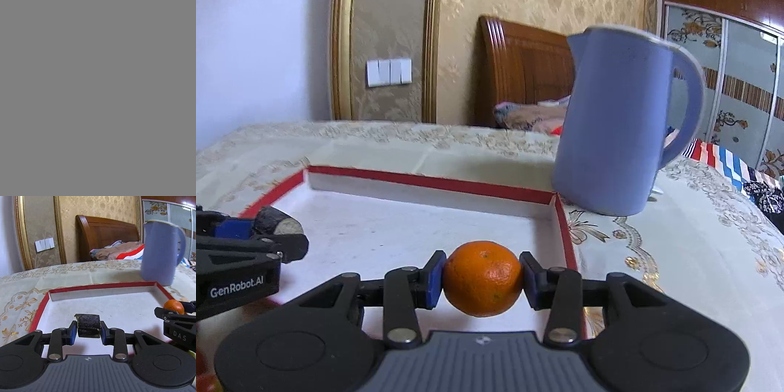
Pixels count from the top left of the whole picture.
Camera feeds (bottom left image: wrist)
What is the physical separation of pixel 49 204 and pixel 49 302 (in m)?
0.927

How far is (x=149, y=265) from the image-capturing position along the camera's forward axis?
0.377 m

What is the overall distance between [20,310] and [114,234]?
5.217 ft

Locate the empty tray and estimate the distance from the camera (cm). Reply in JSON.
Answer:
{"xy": [101, 291], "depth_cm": 30.6}

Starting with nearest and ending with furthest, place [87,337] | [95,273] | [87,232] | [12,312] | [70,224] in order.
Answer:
[87,337] → [12,312] → [95,273] → [70,224] → [87,232]

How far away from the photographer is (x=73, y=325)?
11.9 centimetres

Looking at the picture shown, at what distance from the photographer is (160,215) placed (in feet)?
7.884

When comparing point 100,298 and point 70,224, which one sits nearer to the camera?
point 100,298

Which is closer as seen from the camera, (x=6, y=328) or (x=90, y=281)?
(x=6, y=328)

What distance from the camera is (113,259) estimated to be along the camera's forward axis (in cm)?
100.5

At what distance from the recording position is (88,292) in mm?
302

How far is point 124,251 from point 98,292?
3.403 ft

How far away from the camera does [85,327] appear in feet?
0.435

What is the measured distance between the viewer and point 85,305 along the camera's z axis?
283 millimetres

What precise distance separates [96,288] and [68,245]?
0.928 metres

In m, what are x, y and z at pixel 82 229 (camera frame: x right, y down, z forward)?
(-0.148, -0.673, 1.033)

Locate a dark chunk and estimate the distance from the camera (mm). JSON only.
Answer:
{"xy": [88, 325], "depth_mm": 134}

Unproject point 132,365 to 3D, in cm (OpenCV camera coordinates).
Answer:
(2.0, 3.9, 5.1)

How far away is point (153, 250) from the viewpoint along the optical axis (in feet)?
1.135
